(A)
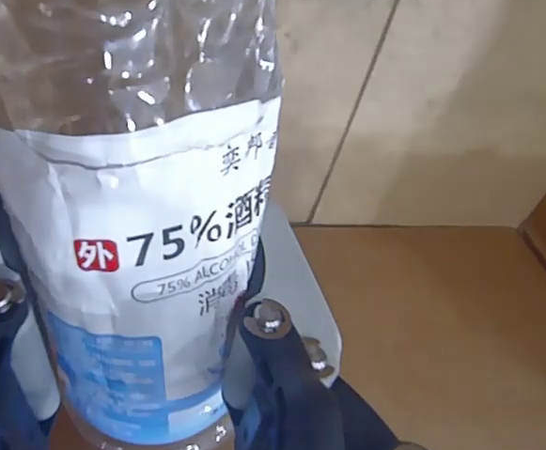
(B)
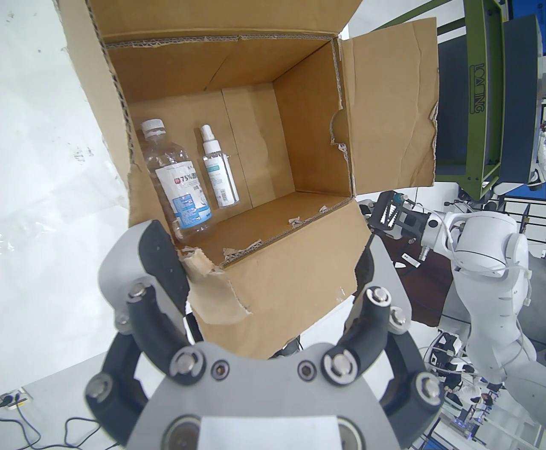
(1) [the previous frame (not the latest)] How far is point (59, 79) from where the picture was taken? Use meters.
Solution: 0.059 meters
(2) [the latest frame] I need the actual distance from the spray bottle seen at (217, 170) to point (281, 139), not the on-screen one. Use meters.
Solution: 0.166 meters
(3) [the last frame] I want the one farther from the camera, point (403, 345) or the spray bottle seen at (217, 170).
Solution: the spray bottle seen at (217, 170)
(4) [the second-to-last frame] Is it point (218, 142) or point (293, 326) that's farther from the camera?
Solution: point (293, 326)
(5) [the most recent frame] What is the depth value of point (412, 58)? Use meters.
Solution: 0.250 meters
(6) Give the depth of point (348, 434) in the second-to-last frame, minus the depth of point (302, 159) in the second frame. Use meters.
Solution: -0.322 meters
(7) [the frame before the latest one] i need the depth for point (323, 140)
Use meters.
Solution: 0.213 meters
